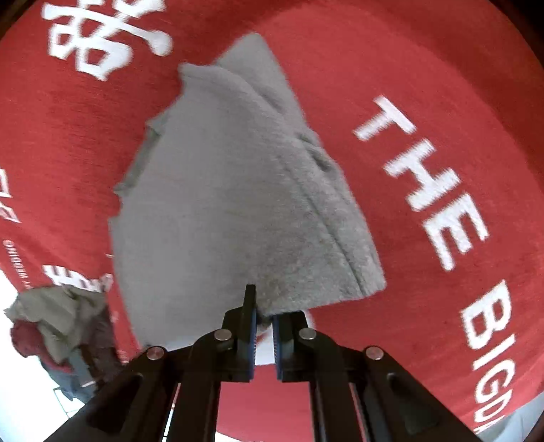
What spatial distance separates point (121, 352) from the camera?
58.0cm

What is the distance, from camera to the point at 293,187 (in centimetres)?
12.1

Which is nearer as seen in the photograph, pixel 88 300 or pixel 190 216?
pixel 190 216

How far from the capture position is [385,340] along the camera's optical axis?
0.297 ft

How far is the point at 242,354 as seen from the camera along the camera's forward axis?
6.9 centimetres

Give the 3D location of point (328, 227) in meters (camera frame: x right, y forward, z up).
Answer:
(0.028, 0.108, -0.003)

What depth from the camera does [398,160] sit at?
0.095 metres

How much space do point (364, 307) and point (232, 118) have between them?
0.503ft

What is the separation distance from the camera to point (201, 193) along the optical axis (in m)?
0.169

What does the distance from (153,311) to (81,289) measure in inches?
27.50

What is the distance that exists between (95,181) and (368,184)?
376mm

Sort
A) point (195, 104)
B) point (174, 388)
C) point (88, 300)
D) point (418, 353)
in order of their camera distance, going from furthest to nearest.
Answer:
point (88, 300) > point (195, 104) > point (418, 353) > point (174, 388)

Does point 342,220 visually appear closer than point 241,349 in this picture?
No

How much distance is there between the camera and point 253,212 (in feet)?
0.451

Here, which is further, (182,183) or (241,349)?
(182,183)

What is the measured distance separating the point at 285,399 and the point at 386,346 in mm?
97

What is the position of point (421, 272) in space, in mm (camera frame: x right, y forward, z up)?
(71, 84, -23)

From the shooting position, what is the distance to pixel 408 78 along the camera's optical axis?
3.57 inches

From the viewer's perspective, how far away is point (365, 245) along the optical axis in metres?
0.099

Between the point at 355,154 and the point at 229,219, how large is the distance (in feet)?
0.303

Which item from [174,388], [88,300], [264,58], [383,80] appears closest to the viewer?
[174,388]

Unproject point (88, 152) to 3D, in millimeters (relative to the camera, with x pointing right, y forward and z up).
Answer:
(-258, 220, 104)

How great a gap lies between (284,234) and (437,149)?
0.097 meters
